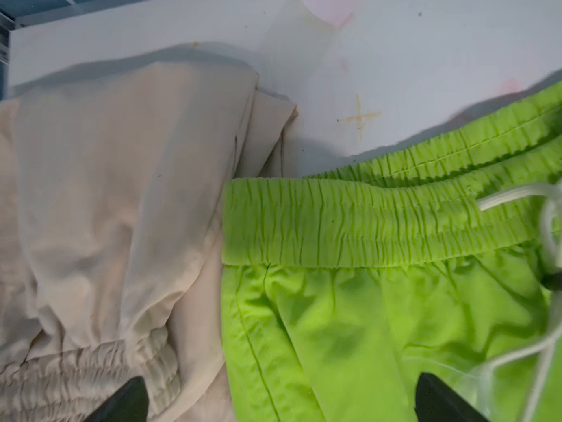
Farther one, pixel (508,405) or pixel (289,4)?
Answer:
Pixel (289,4).
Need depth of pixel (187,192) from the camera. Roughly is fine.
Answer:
18 cm.
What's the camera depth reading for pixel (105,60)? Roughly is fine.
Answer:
26 cm.
